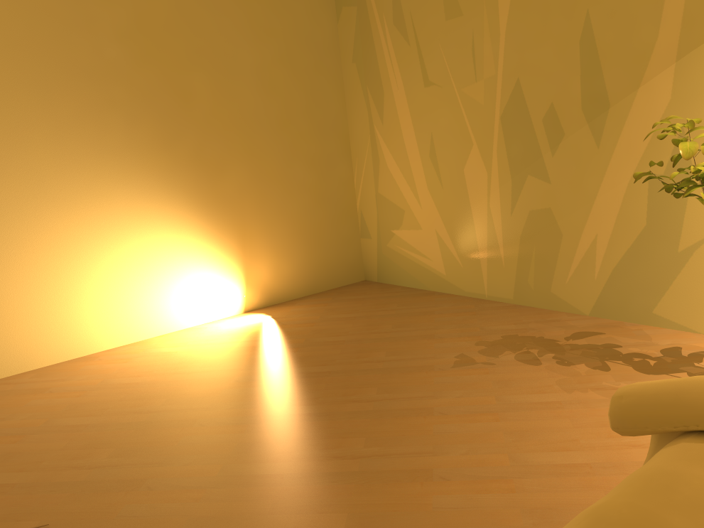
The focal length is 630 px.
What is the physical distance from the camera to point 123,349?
3110 millimetres

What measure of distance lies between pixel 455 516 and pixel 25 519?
3.62ft

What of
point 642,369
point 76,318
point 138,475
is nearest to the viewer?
point 138,475

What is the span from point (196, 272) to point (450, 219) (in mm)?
1389

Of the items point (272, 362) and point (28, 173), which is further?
point (28, 173)

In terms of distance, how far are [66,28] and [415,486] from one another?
257 cm

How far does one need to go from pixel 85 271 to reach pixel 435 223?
5.95 feet

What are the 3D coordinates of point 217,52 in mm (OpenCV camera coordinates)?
(-714, -1126, 3358)

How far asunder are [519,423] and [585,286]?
3.77 ft

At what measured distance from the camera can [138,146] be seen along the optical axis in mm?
3145

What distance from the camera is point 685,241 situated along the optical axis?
241 cm

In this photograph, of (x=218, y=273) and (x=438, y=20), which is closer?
(x=438, y=20)

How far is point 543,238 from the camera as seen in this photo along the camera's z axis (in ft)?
9.59

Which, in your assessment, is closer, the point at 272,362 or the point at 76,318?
the point at 272,362

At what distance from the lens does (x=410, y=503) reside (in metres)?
1.51

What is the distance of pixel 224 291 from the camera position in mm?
3490

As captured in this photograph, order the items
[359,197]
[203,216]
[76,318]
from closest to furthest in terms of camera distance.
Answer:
1. [76,318]
2. [203,216]
3. [359,197]

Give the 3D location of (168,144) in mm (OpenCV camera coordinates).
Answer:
(-940, -612, 3237)

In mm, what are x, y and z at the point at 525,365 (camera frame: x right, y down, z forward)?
(636, 373, 2307)

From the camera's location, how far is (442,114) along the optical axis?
3.27 meters

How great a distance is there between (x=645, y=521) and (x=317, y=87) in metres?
3.40

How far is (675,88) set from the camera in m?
2.33

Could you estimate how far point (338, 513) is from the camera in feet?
4.93
